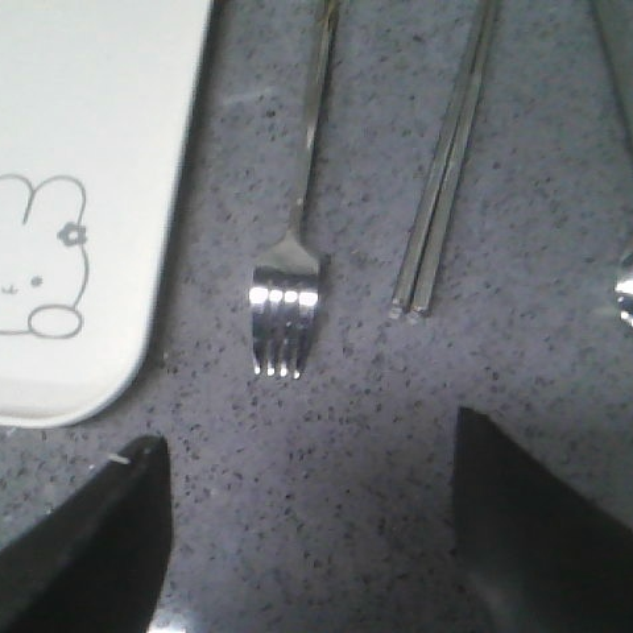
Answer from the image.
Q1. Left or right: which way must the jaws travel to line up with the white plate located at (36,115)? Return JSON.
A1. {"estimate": "left"}

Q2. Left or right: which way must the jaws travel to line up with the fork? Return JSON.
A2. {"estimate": "left"}

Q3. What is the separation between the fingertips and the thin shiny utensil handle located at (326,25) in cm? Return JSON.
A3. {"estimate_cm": 23.5}

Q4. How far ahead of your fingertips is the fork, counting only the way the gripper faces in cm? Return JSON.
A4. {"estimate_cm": 13.3}

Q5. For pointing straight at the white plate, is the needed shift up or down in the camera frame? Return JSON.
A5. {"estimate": "up"}

